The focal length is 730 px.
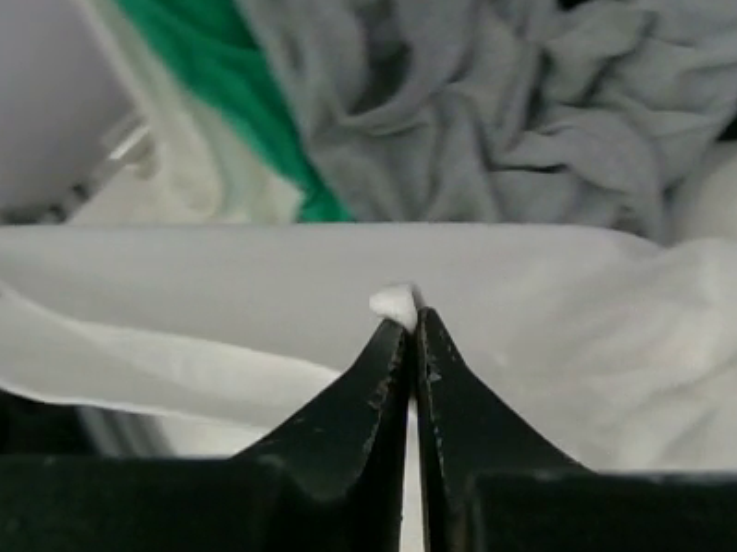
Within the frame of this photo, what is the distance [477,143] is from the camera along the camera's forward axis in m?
0.405

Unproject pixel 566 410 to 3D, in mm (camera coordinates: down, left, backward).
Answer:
(77, -113, -412)

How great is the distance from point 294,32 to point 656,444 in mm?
296

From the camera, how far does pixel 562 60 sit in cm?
40.3

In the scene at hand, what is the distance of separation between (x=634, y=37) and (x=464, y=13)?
0.330 ft

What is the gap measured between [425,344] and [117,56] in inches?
14.77

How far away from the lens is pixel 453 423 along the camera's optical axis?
90mm

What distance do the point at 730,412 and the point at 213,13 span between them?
0.362m

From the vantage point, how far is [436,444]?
0.279ft

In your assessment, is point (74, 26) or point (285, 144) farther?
point (74, 26)

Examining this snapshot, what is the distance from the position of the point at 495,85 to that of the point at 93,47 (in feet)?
1.480

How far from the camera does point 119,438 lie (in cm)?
56.3

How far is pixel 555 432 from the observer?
41.1 cm

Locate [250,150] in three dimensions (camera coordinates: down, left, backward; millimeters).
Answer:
(-81, 75, -467)

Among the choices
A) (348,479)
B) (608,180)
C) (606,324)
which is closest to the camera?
(348,479)

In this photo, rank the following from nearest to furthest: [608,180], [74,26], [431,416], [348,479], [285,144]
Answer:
[348,479], [431,416], [608,180], [285,144], [74,26]

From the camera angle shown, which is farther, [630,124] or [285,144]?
[285,144]

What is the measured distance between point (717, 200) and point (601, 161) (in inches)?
3.89

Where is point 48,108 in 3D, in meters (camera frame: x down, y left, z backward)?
(-0.164, 0.309, -0.715)

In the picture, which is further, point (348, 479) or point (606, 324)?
point (606, 324)

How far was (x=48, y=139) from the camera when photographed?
0.737 metres

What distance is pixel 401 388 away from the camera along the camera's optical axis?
104mm

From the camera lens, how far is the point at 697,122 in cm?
39.0
